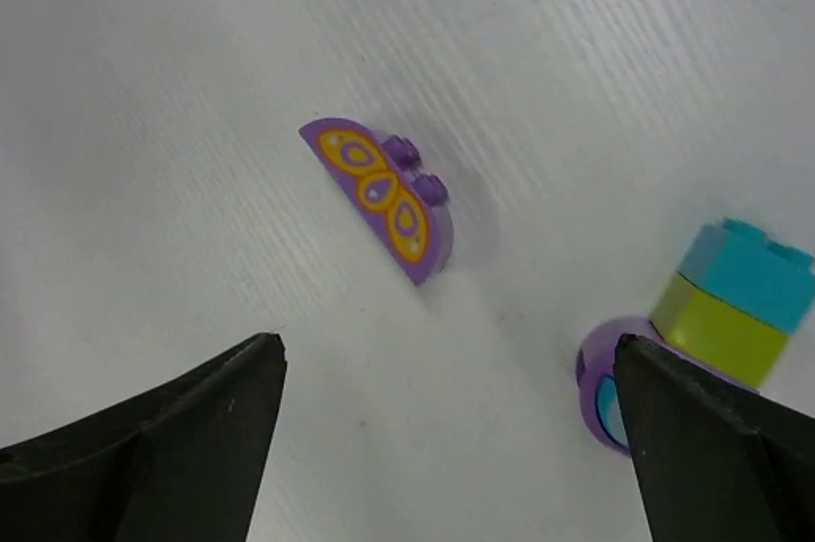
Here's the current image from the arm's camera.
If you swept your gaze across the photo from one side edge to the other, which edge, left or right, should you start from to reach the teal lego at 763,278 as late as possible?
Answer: Left
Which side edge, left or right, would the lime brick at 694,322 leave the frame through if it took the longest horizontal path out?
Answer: Left
